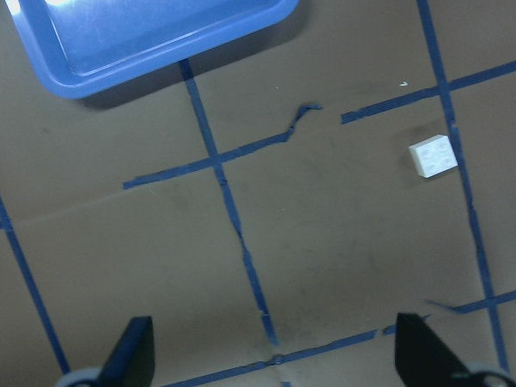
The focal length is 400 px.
The gripper's remaining advance to be level with the tray at <53, 81> is 231 millimeters.
Relative to the end effector, the tray at <53, 81> falls on the left.
Pointing the TCP at the tray at <53, 81> means moving it in the image up.
